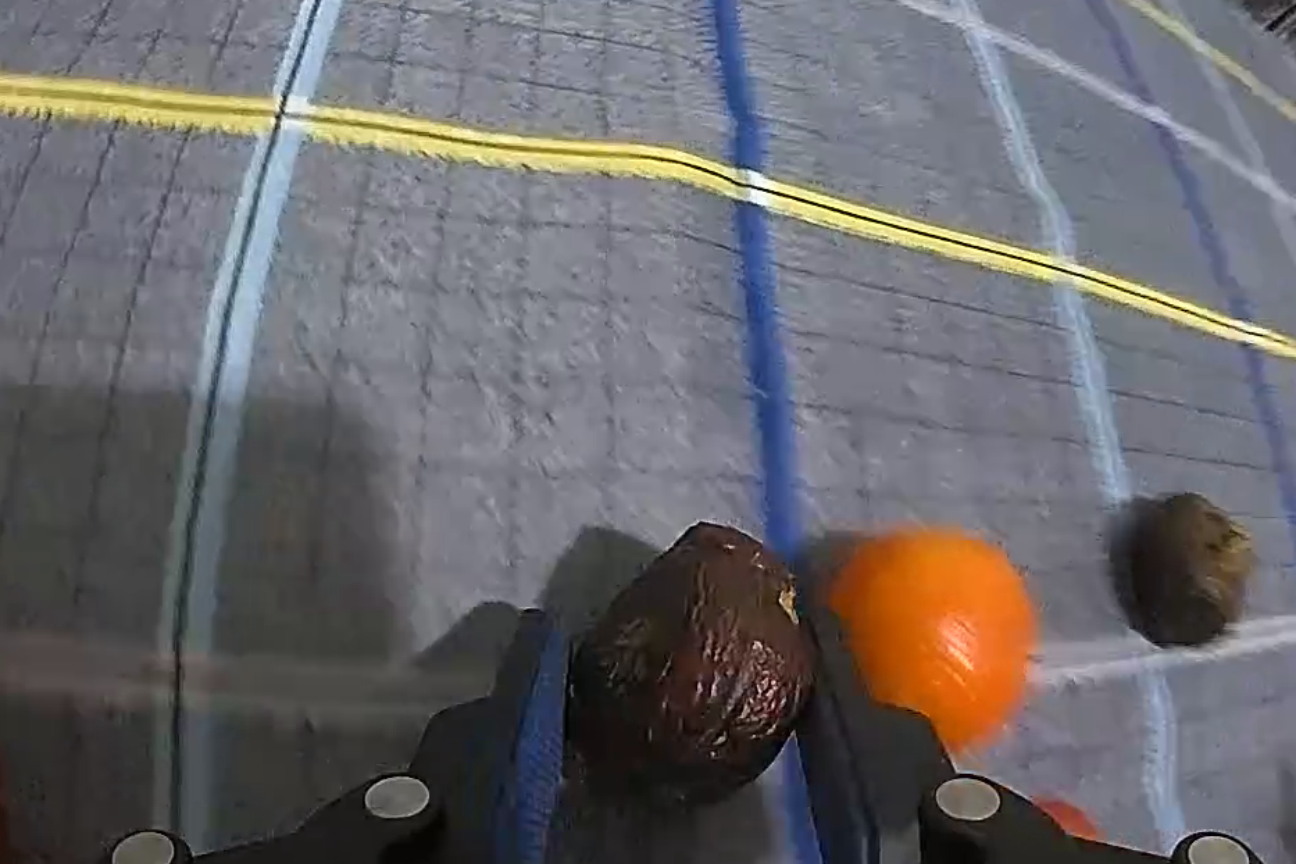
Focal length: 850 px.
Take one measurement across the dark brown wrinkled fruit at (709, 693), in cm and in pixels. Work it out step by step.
Actual span ≈ 3.0 cm
Edge pixels: (613, 597), (775, 760)
Span in pixels = √((775 - 613)² + (760 - 597)²) = 230 px
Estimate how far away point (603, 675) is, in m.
0.10
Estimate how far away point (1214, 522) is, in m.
0.18
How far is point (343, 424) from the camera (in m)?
0.14
